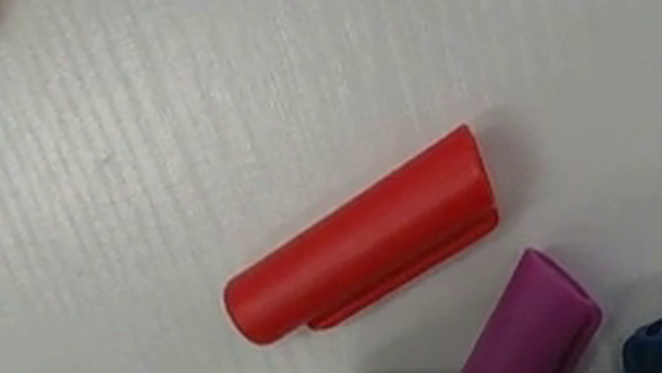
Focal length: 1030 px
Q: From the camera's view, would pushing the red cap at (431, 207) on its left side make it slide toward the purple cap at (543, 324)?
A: yes
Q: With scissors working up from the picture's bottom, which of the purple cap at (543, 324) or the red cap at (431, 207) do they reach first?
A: the purple cap
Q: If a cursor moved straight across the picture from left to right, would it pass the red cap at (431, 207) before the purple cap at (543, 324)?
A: yes
